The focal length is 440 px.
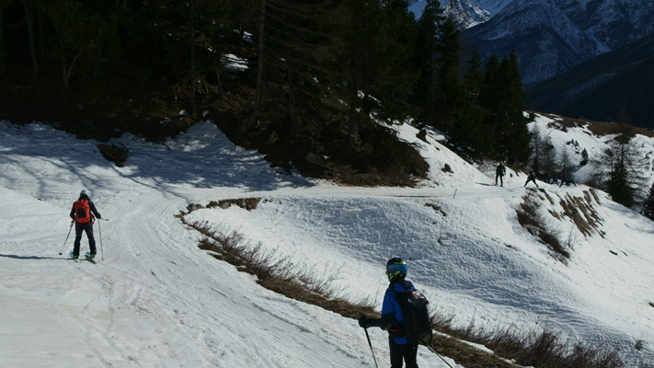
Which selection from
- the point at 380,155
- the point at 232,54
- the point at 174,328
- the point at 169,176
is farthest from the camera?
the point at 232,54

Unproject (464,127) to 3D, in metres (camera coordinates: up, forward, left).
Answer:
(4.71, 36.10, -11.53)

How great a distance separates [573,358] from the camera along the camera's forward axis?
879 cm

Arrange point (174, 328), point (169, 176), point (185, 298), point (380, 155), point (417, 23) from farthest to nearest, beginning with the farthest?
point (417, 23) > point (380, 155) > point (169, 176) > point (185, 298) > point (174, 328)

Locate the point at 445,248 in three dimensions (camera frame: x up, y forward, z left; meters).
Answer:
(-2.95, 19.63, -5.41)

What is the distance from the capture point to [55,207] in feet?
53.6

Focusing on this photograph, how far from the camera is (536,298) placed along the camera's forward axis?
17.4 m

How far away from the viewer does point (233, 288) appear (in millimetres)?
10270

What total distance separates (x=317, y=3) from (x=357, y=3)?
90.7 inches

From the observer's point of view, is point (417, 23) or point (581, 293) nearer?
point (581, 293)

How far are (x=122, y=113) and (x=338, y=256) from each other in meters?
15.3

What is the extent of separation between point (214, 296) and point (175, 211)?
30.7 ft

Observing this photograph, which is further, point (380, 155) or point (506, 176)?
point (506, 176)

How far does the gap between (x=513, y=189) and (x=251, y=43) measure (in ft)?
68.7

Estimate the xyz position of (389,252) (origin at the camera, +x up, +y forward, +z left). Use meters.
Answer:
(-3.07, 19.51, -2.82)

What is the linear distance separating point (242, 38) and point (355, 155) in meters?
12.2

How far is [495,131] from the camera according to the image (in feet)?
139

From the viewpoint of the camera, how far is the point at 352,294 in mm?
14976

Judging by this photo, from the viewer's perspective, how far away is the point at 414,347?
5368mm

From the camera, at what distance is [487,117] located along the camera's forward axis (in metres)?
42.4

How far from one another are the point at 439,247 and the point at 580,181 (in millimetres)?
60918

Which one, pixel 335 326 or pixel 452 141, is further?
pixel 452 141

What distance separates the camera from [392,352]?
5444 mm
